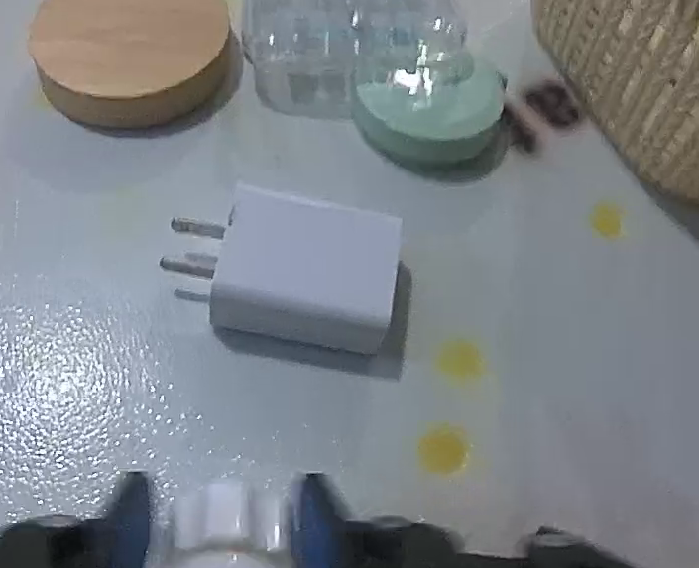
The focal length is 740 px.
### What distance is the spot at [538, 414] from the camera at? Reply in plain English.
20 centimeters, roughly.

### How far from the camera would you say the spot at [538, 407] is? Reply in plain English.
It's about 21 centimeters away.

### How much farther from the camera is the spot at [476, 434] than the spot at [17, 544]? Reply in plain English.
I'd say 11 centimeters.

### How long would a straight line from the spot at [17, 544] to the spot at [287, 4] be? Reply in plain English.
Estimated: 21 centimeters.

### The spot at [349, 377] — depth? Reply in plain English.
It's 20 centimeters away.

### How far away from the viewer does the spot at [287, 4] sit? Reply in plain English.
About 24 centimeters from the camera.

### At what distance from the camera does the spot at [74, 111] appear? Reply in plain English.
Somewhere near 22 centimeters.

### Now find how far the spot at [538, 414] is from the spot at [476, 434]. Reply in plain English.
Approximately 2 centimeters.

